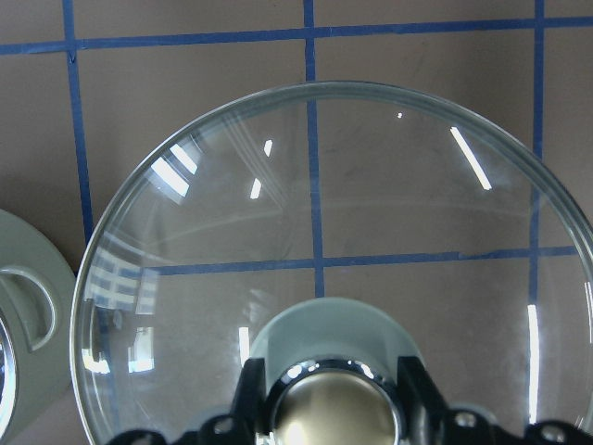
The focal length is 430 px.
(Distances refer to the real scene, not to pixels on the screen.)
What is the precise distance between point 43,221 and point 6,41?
185mm

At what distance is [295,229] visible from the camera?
39.8 centimetres

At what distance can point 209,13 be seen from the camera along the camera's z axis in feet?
1.41

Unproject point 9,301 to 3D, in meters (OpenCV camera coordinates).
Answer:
(-0.233, 0.065, 0.339)

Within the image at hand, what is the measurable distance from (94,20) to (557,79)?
0.48 m

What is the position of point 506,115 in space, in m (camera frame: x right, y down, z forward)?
(0.213, -0.109, 0.447)

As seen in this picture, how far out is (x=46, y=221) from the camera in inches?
17.84

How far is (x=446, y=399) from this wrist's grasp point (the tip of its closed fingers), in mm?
350

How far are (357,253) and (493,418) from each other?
20.8 cm

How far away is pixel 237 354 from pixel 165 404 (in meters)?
0.06

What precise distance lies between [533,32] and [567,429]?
0.45 meters

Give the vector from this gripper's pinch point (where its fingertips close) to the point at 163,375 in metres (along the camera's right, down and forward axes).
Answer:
(-0.087, 0.025, 0.076)

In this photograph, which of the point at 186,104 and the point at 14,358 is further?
the point at 186,104

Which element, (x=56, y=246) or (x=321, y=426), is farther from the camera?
(x=56, y=246)

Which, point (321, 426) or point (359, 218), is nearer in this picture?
point (321, 426)

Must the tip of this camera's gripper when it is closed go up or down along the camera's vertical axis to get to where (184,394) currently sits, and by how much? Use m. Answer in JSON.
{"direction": "down", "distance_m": 0.039}

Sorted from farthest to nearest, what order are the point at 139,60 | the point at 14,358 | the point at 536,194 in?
the point at 139,60, the point at 14,358, the point at 536,194

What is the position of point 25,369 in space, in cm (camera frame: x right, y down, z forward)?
(-22.8, 12.3, 35.0)

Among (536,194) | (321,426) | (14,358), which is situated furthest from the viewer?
(14,358)

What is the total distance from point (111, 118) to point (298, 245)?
0.24 metres

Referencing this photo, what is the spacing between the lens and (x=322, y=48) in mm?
435

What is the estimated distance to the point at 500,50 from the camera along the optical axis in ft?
1.44

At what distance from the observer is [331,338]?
0.15 metres

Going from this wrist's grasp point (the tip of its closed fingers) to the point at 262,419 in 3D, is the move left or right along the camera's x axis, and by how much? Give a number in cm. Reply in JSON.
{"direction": "left", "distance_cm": 2.3}

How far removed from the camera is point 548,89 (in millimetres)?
444

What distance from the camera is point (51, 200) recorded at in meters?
0.45

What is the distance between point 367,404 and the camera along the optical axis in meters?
0.13
